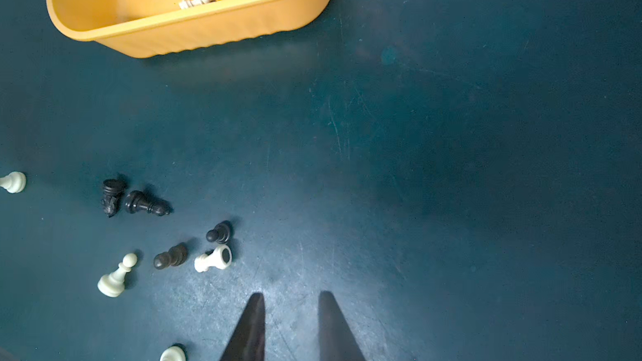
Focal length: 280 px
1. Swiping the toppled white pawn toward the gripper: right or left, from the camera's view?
Right.
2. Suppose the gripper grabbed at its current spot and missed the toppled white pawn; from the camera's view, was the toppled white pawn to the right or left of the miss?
Left.
